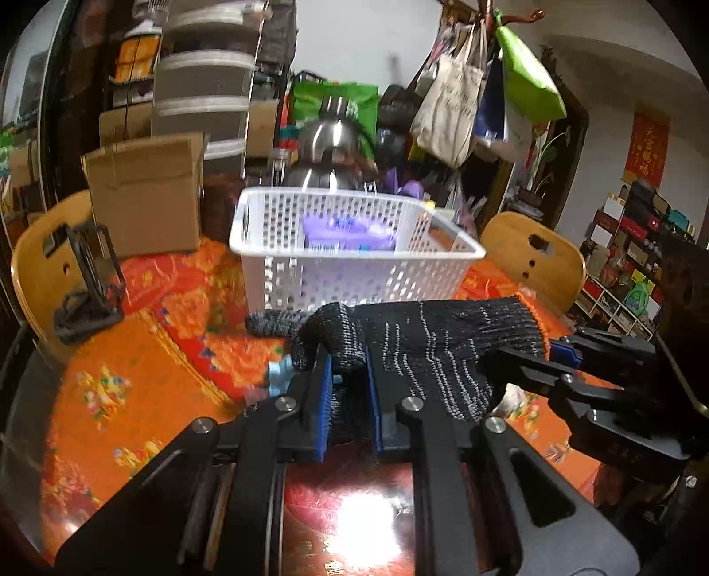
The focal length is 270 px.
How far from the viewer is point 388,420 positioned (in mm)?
74

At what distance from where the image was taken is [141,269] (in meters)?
0.365

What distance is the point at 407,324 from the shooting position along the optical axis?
0.465ft

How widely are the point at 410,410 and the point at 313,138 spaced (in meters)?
0.481

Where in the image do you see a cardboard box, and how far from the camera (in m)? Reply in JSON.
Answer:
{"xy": [142, 195], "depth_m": 0.335}

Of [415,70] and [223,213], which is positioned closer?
[223,213]

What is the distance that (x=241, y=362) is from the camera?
0.905ft

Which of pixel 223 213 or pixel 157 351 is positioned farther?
pixel 223 213

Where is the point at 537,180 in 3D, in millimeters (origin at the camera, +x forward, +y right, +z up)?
(1825, 1656, 870)

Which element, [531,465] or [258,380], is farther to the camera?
[258,380]

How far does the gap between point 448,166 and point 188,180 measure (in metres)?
0.937

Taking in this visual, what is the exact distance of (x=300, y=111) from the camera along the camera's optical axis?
3.199ft

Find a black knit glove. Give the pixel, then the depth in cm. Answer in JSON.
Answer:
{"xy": [434, 337], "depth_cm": 13.6}

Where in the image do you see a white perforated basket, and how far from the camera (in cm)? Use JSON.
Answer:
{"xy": [355, 284], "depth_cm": 28.3}

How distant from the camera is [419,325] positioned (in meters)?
0.142

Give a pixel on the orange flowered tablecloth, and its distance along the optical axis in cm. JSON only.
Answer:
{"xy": [133, 355], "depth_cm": 23.9}

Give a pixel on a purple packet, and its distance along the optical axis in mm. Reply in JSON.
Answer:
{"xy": [346, 231], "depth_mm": 336}

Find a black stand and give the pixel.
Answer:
(89, 284)

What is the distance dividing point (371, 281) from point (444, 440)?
0.228 metres

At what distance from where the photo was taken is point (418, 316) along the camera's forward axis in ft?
0.489

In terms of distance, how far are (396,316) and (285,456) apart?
0.325 feet

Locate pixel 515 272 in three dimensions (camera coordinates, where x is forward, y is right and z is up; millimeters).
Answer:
(803, 575, 27)

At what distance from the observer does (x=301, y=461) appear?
0.067 metres
